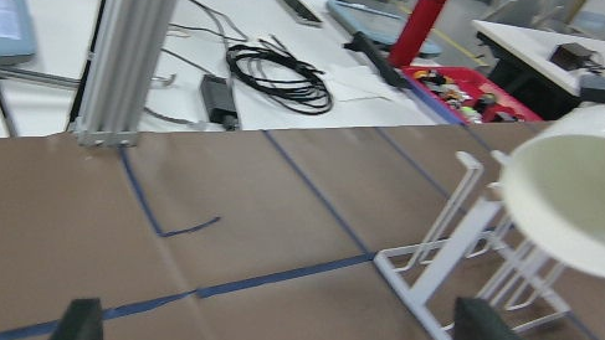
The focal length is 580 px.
**Question:** Determine how far the end effector tips are from the cup seen at (575,206). (Unit: cm)
**Answer:** about 30.2 cm

